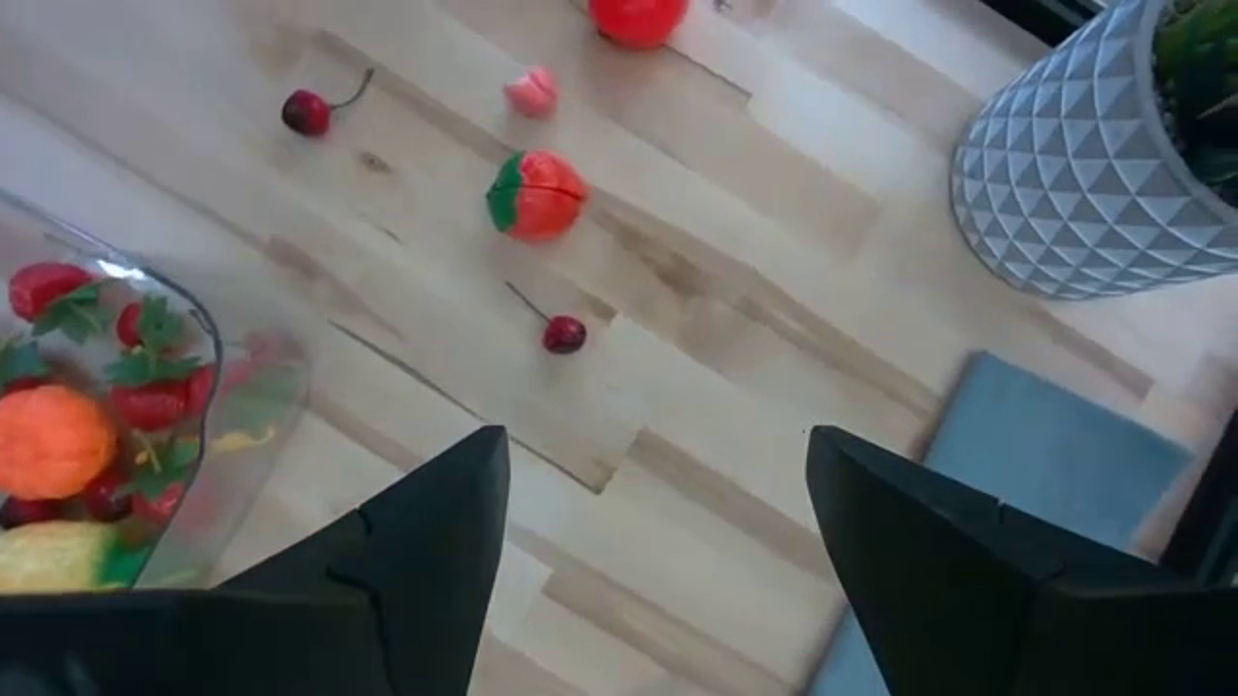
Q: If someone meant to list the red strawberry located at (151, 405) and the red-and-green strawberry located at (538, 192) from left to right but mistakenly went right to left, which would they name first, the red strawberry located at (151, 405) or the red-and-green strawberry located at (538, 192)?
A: the red-and-green strawberry
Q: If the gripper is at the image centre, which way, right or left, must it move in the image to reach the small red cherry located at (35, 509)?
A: left
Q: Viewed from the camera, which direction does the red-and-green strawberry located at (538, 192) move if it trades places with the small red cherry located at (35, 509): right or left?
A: left
